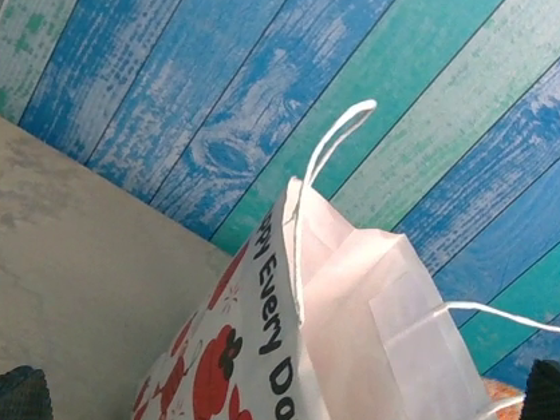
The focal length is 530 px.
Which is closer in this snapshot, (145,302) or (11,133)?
(145,302)

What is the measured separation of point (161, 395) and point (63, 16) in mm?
448

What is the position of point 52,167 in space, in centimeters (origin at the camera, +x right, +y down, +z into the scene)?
(-27.1, -5.0, 62.4)

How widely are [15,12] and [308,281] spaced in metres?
0.472

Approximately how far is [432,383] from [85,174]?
493 mm

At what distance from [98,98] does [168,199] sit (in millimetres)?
156

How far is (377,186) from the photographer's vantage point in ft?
2.216

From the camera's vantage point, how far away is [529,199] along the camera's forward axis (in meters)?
0.671

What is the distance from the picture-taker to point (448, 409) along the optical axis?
30.5cm

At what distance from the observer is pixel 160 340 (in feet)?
1.752

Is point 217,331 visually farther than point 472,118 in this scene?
No

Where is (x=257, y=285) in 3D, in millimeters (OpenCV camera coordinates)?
(-12, 43, 296)

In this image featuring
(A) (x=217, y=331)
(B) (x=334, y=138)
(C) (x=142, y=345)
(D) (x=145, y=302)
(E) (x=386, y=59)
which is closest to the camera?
(A) (x=217, y=331)

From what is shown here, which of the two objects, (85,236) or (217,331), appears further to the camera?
(85,236)

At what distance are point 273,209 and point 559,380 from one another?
0.840 feet

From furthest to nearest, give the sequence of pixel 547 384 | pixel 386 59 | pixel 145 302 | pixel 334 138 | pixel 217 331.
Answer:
pixel 334 138
pixel 386 59
pixel 145 302
pixel 217 331
pixel 547 384

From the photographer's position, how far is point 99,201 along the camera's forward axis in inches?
24.88

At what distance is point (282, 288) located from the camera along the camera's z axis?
271mm

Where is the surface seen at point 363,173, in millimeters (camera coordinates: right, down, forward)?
(107, -47, 667)

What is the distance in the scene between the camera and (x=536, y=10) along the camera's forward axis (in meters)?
0.562

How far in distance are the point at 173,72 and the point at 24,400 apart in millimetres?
571

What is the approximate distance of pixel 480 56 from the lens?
23.21 inches

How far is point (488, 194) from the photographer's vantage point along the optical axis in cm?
67.1
